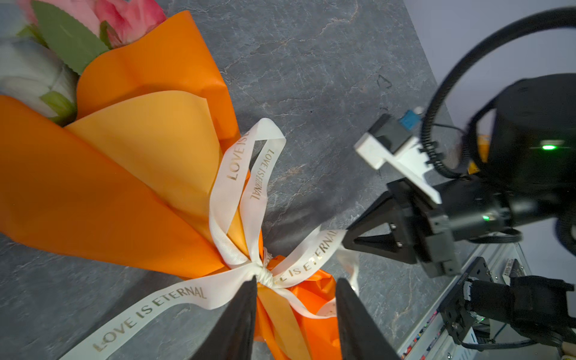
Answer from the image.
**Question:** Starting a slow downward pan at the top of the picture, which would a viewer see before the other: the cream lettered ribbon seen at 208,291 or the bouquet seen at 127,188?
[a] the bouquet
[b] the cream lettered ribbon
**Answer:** a

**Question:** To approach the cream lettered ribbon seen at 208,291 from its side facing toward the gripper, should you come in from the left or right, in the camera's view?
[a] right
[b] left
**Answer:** a

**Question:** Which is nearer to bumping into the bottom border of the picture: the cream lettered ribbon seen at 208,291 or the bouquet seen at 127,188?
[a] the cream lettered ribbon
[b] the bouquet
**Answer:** a

